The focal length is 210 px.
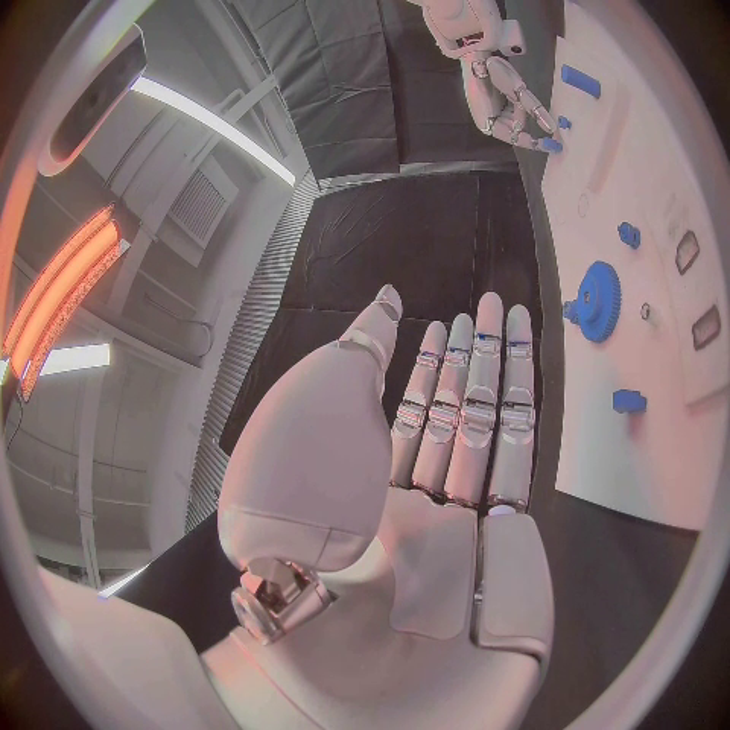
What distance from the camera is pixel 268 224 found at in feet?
4.878

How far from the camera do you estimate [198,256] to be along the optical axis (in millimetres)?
1531

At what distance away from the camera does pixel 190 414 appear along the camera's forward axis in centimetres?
125.6

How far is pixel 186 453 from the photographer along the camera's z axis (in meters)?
1.166

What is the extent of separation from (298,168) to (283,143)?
716 millimetres

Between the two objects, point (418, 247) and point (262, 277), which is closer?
point (418, 247)

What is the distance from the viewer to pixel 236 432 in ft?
3.076

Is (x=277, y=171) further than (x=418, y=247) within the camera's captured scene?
Yes

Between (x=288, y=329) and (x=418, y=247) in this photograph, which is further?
(x=288, y=329)

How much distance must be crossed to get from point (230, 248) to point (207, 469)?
1585 millimetres

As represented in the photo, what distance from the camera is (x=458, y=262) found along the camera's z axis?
72.6 cm

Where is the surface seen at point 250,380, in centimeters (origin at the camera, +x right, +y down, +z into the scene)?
(-64.0, 6.3, 101.9)

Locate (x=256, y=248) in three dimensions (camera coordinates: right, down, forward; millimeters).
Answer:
(-914, -773, 1452)

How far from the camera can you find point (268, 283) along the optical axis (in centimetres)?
123.7

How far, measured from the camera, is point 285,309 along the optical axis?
106.9cm

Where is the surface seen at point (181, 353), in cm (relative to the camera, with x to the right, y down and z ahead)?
(-163.7, -9.1, 138.7)

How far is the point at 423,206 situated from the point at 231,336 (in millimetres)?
1362

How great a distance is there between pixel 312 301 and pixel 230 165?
1.905 m

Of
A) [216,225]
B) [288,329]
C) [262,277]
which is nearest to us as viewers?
[288,329]

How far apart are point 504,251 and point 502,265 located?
0.192 feet

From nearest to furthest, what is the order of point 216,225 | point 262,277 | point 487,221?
point 487,221
point 262,277
point 216,225

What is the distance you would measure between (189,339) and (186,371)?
33.4 cm

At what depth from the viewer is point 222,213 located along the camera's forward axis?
1.611 metres
